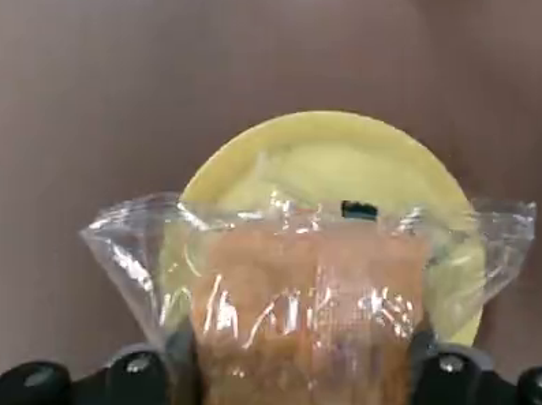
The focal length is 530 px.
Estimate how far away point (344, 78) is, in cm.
35.7
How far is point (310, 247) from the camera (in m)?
0.141
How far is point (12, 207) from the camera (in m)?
0.315
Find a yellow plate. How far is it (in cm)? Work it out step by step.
Pixel: (322, 156)
Opposite edges: (211, 156), (446, 169)
Size in pixels = sqrt((446 - 211)**2 + (169 - 156)**2) = 235 px
True size ~ 14.1 cm
Depth = focal length * true size / size in pixels = 530 * 14.1 / 235 = 31.8 cm
